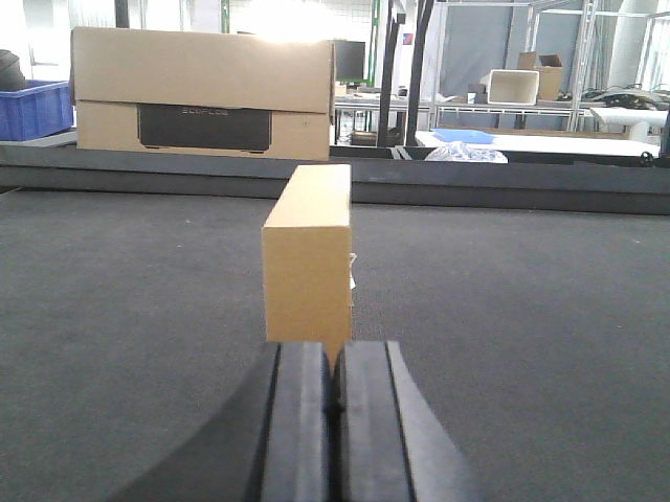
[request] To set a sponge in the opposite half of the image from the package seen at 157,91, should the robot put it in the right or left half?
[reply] right
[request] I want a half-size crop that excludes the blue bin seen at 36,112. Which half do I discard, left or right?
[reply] left
